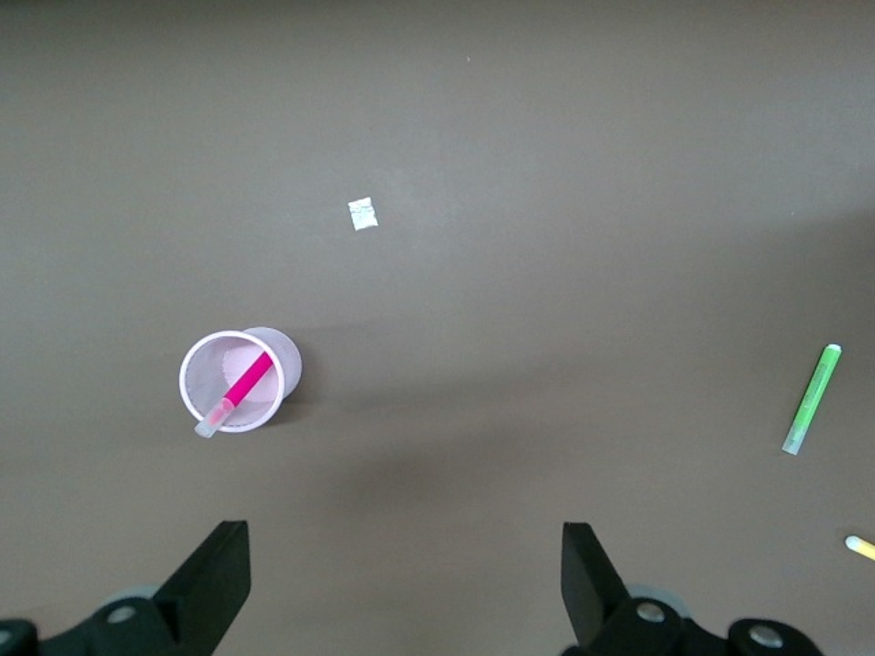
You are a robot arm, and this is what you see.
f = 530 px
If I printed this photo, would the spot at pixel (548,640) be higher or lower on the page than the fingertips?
lower
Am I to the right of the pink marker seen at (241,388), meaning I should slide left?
yes
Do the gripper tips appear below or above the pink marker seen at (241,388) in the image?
below
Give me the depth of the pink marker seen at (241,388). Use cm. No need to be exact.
48 cm
